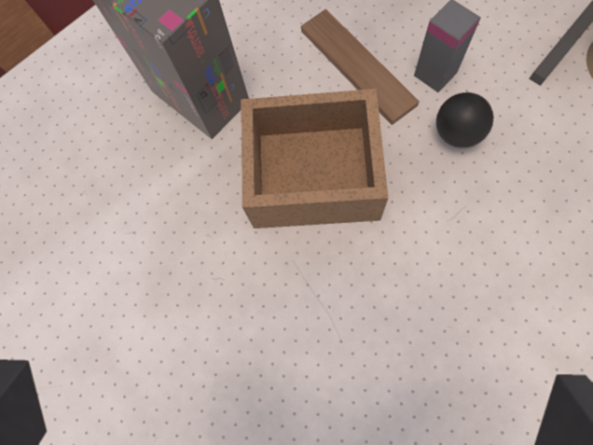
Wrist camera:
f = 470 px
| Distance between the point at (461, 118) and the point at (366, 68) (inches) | 3.7 in |
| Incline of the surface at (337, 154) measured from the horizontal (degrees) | 0° |
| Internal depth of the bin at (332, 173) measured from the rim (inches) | 1.6 in |
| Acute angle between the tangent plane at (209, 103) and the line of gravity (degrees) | 0° |
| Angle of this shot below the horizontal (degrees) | 72° |
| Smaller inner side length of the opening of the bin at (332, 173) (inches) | 2.5 in |
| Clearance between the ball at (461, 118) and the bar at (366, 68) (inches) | 0.8 in |
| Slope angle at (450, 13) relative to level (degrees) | 0° |
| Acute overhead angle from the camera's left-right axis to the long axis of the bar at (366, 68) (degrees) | 53° |
